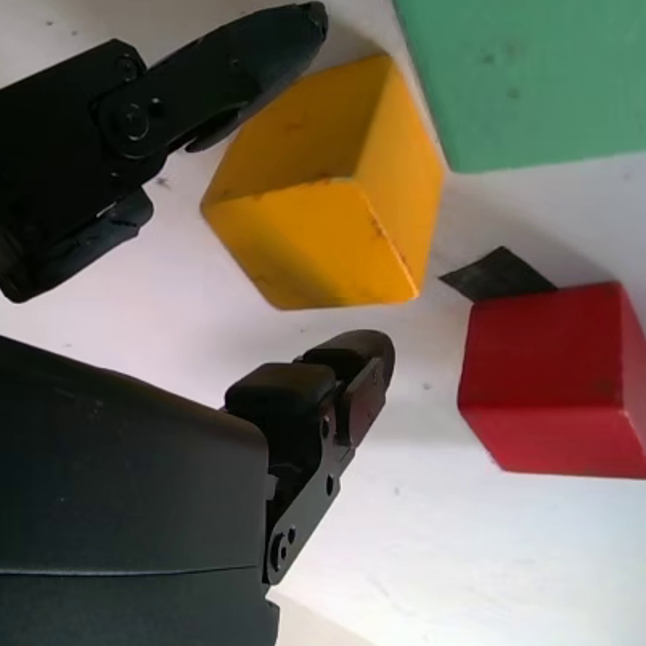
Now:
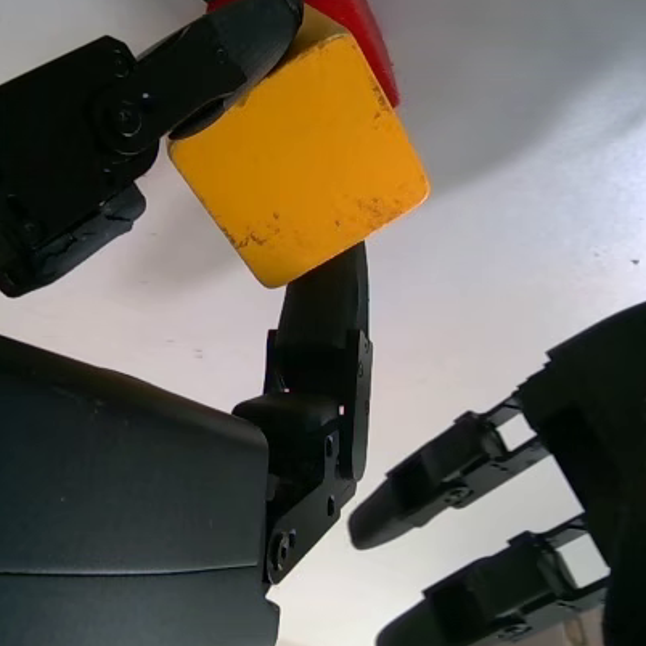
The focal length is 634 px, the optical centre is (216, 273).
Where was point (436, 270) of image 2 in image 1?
out of view
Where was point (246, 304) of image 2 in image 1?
[460, 476]
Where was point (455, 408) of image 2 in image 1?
out of view
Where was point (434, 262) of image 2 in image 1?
out of view
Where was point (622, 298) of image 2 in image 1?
out of view
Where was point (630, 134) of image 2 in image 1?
out of view
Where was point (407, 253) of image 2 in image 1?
out of view
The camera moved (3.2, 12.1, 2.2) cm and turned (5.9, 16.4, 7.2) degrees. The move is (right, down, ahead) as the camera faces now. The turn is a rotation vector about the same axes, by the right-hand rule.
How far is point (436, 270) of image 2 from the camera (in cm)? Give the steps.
Match in image 1: out of view, so can't triangulate
Estimated depth ≈ 31.4 cm
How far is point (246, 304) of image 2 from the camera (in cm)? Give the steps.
Match in image 1: (460, 476)
Lens distortion: small
Corrected for the turn = (460, 476) rotated by (-5.9, -16.4, -7.2) degrees = (299, 513)
Disparity in y = 513 − 304 = 209 px
Pixels from centre = 513 − 273 = 240 px
Depth = (focal length × move down − pixels from centre × move ahead) / disparity = (634 × 12.1 − 240 × 2.2) / 209 = (7671.4 − 528) / 209 = 7143.4 / 209 = 34.2 cm
